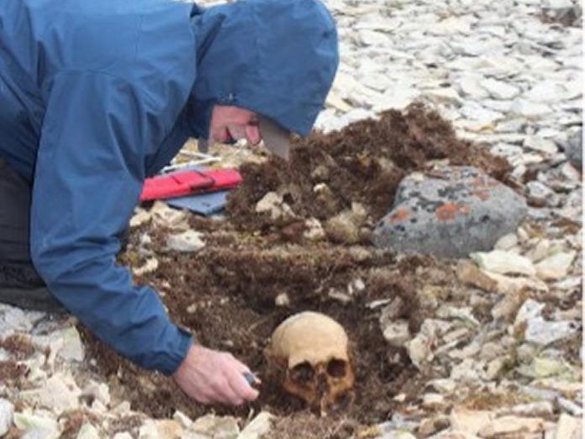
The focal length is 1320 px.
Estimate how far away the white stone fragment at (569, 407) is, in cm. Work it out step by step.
Edge pixels: (556, 400), (583, 413)
Actual span ≈ 9.5 cm
Span in pixels = √((583 - 556)² + (413 - 400)²) = 30 px
Depth = focal length · actual span / span in pixels = 1320 · 9.5 / 30 = 418.0 cm
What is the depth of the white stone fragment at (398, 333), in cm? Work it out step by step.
Edge pixels: (382, 333), (410, 333)
Actual span ≈ 10.8 cm
Span in pixels = 410 - 382 = 28 px
Depth = focal length · actual span / span in pixels = 1320 · 10.8 / 28 = 509.1 cm
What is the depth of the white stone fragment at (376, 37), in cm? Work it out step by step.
Edge pixels: (358, 37), (390, 38)
Actual span ≈ 23.7 cm
Span in pixels = √((390 - 358)² + (38 - 37)²) = 32 px
Depth = focal length · actual span / span in pixels = 1320 · 23.7 / 32 = 977.6 cm
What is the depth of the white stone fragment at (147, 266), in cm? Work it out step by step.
Edge pixels: (134, 275), (158, 260)
Actual span ≈ 12.1 cm
Span in pixels = √((158 - 134)² + (275 - 260)²) = 28 px
Depth = focal length · actual span / span in pixels = 1320 · 12.1 / 28 = 570.4 cm
